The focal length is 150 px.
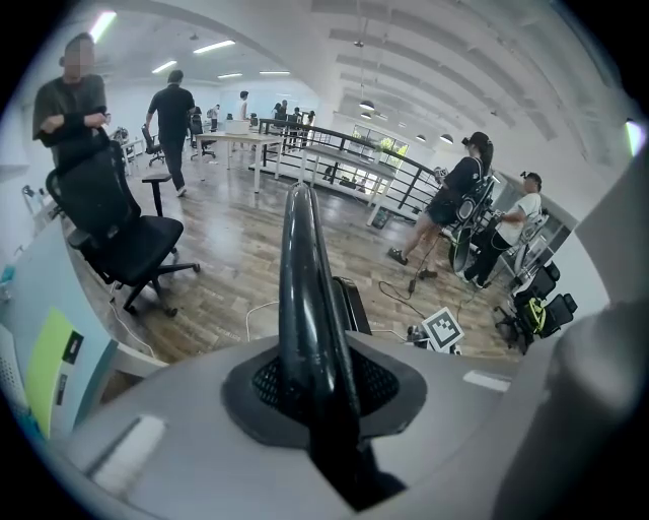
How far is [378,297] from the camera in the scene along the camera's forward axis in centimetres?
127.8

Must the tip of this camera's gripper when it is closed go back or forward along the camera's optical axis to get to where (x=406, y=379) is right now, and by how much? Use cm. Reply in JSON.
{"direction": "back", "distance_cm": 5.9}

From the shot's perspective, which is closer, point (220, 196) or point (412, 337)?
point (412, 337)

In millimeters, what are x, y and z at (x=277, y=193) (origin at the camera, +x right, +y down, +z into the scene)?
(-692, -937, 2149)

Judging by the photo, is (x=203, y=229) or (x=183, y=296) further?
(x=203, y=229)

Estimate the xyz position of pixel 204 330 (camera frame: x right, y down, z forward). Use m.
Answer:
(-0.737, 0.463, 0.749)

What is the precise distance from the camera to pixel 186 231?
123.7 cm

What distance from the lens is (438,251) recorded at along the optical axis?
2186 mm

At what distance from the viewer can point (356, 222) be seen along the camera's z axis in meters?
2.081

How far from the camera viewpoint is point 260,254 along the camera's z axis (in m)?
1.290

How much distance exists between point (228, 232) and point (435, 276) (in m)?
2.420

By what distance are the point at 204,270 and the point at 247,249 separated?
1.352 feet

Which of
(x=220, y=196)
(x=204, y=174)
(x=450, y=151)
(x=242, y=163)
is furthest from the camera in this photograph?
(x=450, y=151)

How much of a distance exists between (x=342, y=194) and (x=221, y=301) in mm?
2490

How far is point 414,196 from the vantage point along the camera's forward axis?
8.459 ft

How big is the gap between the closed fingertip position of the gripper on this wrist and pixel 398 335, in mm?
1233

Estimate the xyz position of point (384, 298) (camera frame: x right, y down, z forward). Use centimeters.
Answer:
(54.8, 37.7, 128.7)

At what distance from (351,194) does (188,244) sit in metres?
2.542

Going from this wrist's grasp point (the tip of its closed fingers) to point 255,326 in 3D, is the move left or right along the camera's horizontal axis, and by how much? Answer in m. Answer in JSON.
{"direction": "left", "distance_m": 0.442}

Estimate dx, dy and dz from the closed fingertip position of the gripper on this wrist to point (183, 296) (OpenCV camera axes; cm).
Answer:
(-100.2, 23.1, 72.8)

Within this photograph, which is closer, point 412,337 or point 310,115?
point 412,337

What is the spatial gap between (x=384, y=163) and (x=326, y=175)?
1.073 m

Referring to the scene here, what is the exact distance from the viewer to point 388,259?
66.59 inches

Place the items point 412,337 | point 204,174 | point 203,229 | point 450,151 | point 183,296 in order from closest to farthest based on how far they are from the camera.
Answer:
point 412,337, point 183,296, point 203,229, point 204,174, point 450,151

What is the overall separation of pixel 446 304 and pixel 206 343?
7.208 feet

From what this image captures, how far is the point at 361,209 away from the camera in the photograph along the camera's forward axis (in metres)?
2.417

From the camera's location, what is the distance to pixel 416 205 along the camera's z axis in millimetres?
2663
